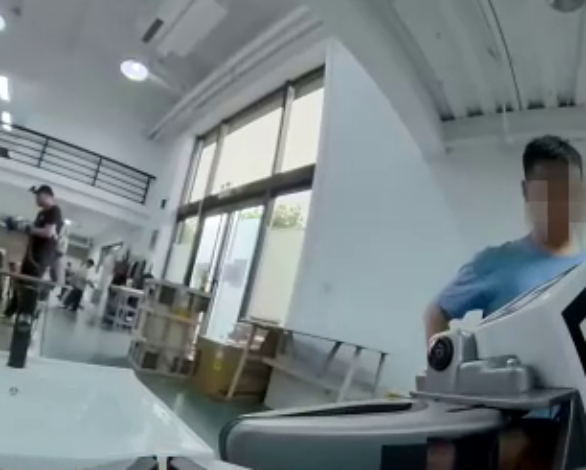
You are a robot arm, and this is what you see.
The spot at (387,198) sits 9.3 ft from the camera.
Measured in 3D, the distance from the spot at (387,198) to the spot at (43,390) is 9.5 ft.
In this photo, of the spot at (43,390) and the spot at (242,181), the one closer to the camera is the spot at (43,390).
